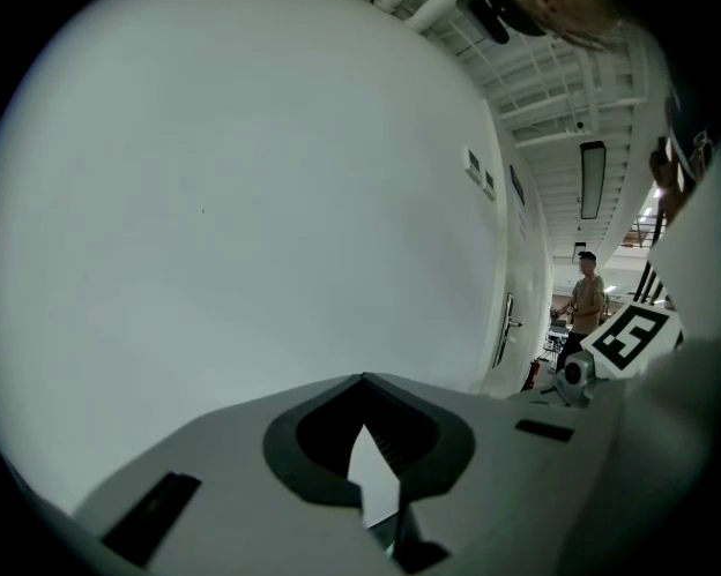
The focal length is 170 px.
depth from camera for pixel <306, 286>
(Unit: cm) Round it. 21cm.
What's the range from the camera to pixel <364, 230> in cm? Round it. 25cm.
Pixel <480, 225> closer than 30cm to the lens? No.
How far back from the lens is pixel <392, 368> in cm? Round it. 30cm.
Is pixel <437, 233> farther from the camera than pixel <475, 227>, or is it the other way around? Pixel <475, 227>.
